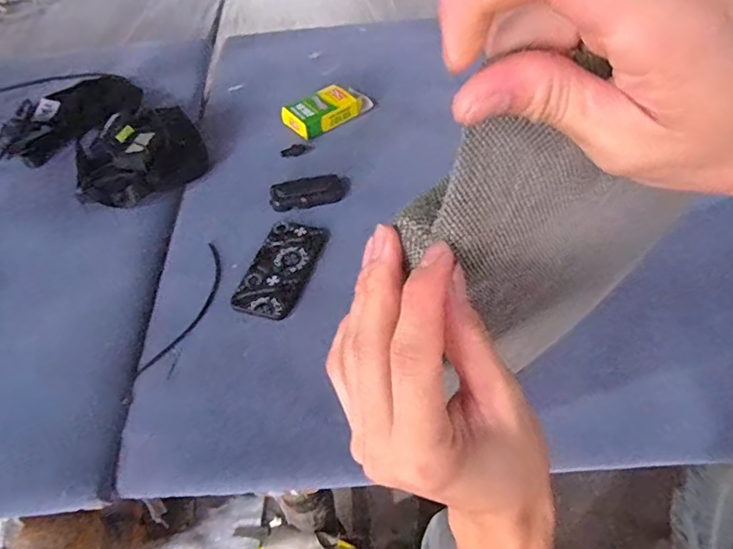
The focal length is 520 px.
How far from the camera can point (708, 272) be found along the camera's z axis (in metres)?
0.647

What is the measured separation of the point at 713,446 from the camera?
0.572 m

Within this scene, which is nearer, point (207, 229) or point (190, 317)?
point (190, 317)

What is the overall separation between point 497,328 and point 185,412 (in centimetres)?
39.8

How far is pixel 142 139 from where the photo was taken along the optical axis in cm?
79.4

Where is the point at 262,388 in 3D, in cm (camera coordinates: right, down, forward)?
(-12.7, 13.9, 63.2)

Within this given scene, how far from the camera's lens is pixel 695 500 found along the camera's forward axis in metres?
0.658

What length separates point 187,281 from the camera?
0.715 m

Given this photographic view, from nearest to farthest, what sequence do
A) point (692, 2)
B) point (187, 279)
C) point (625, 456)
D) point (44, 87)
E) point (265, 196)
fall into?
1. point (692, 2)
2. point (625, 456)
3. point (187, 279)
4. point (265, 196)
5. point (44, 87)

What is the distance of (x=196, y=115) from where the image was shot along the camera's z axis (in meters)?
0.982

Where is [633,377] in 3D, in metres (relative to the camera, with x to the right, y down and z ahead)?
(0.317, 0.123, 0.616)

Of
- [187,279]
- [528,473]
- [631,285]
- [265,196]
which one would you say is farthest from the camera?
[265,196]

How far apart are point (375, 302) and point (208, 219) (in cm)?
61.0

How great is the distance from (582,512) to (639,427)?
27.20 inches

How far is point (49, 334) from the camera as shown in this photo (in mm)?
671

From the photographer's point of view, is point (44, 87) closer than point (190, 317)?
No

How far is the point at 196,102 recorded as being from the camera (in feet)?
3.274

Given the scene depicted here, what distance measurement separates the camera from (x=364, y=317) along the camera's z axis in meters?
0.229

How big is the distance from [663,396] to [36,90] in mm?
1157

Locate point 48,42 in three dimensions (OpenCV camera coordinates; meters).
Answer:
(-0.903, -0.659, 1.474)

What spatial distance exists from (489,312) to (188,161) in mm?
528

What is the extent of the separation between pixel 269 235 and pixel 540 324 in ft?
1.274

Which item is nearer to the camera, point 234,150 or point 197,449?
point 197,449
